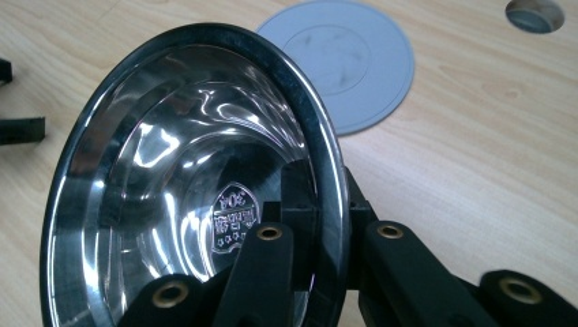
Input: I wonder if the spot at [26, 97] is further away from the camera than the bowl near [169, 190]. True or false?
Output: True.
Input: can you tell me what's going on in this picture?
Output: a black gripper is holding a shiny metal bowl by its rim over a table, with a flat blue-grey disc lying behind it.
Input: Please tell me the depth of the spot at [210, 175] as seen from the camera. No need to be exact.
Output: 0.17 meters.
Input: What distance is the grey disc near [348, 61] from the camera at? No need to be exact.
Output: 0.27 meters.
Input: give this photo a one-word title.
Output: grip
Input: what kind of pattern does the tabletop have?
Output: light wood grain
